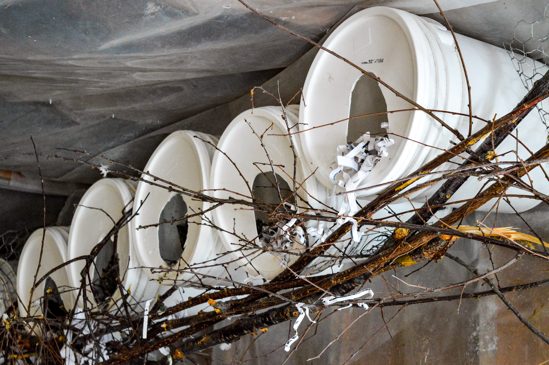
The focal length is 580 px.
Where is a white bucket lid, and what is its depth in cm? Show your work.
Position in the image: (396, 68)
Opposite edges: (330, 186), (412, 15)
Size in pixels = √((412 − 330)² + (186 − 15)²) = 190 px
Real size ≈ 28.5 cm
Depth = focal length × real size / size in pixels = 580 × 28.5 / 190 = 87.0 cm
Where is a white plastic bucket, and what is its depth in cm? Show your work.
Position in the image: (254, 176)
Opposite edges: (251, 273), (266, 107)
Size in pixels = √((266 − 251)² + (273 − 107)²) = 167 px
Real size ≈ 31.0 cm
Depth = focal length × real size / size in pixels = 580 × 31.0 / 167 = 107.7 cm
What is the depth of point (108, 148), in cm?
153.2
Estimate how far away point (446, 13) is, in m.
0.926
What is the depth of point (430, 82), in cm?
81.6
